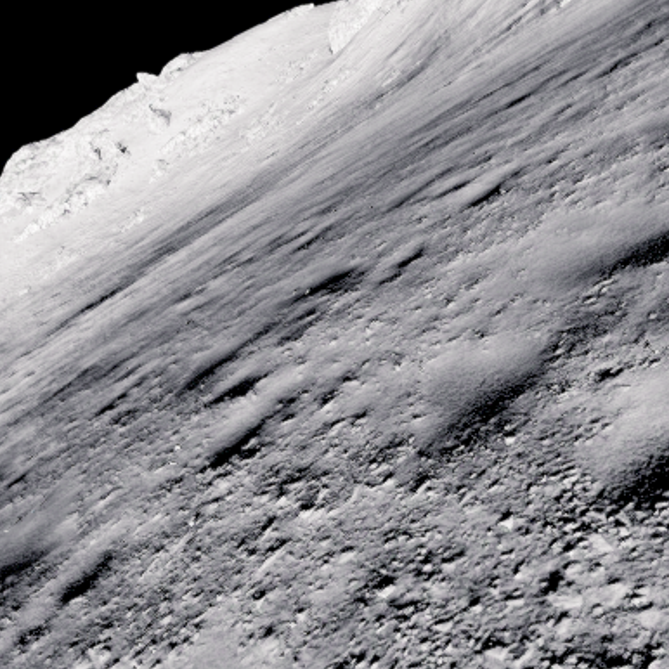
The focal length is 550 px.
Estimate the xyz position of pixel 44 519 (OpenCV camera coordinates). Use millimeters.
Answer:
(-2793, 1720, 5753)

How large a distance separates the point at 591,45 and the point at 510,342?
10.6 m

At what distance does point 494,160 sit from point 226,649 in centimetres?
678

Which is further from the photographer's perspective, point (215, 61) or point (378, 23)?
point (215, 61)

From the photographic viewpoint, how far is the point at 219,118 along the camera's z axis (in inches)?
2163

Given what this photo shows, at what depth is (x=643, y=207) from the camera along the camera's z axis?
4245 mm

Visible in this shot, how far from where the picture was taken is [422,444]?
3.39 m

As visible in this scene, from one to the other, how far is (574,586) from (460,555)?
20.4 inches

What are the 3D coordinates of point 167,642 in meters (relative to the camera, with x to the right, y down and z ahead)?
(-0.89, 1.60, 3.26)

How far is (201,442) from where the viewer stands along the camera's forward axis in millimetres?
5108

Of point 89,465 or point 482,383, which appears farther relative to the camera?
point 89,465

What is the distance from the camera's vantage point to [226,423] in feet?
16.9

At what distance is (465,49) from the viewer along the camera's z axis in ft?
81.6

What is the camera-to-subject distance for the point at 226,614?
10.4ft

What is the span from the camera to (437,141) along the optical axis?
11.3 metres

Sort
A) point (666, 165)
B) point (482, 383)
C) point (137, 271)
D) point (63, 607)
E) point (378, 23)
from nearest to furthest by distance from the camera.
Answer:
point (482, 383), point (63, 607), point (666, 165), point (137, 271), point (378, 23)

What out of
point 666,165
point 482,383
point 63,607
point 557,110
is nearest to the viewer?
point 482,383

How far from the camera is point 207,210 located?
1378 inches

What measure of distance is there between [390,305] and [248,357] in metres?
1.82

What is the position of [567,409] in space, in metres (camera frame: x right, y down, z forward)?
(1.21, 0.37, 2.95)

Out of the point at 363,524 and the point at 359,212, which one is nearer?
the point at 363,524

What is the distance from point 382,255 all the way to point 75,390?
671 cm

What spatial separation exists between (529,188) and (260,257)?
252 inches
